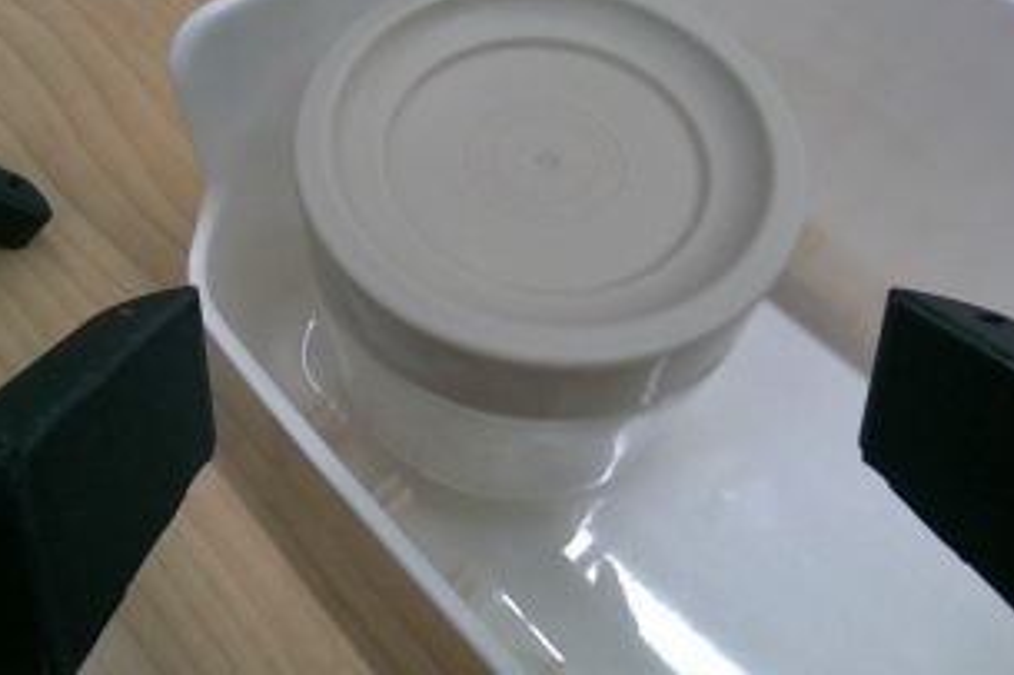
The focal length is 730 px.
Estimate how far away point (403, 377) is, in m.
0.108
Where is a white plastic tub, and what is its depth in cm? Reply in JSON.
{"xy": [743, 563], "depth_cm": 16.6}
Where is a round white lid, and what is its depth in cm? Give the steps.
Location: (553, 161)
Edge pixels: (297, 166), (802, 166)
Size in the image = 802 - 297 = 505 px
Actual size ≈ 7.6 cm
Depth = focal length × actual size / size in the image = 730 × 7.6 / 505 = 11.0 cm
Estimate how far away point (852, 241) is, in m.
0.184
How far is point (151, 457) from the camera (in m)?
0.076
